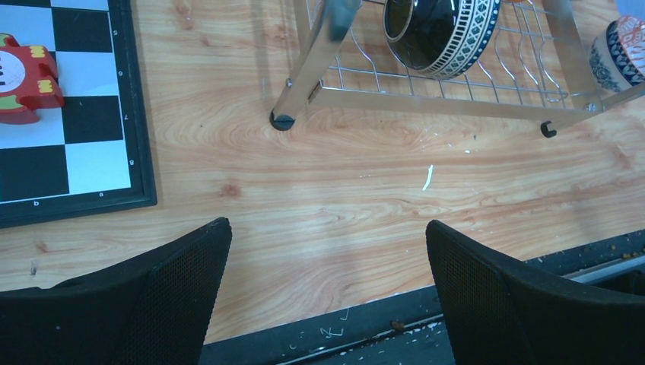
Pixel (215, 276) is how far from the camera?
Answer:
13.2 centimetres
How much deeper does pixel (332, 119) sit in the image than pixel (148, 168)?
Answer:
9.3 centimetres
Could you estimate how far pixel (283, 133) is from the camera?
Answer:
30.7 centimetres
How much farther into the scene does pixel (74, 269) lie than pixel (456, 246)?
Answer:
10.9 centimetres
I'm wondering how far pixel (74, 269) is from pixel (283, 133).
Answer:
19.0 centimetres
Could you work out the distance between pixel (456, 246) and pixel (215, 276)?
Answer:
9.3 centimetres
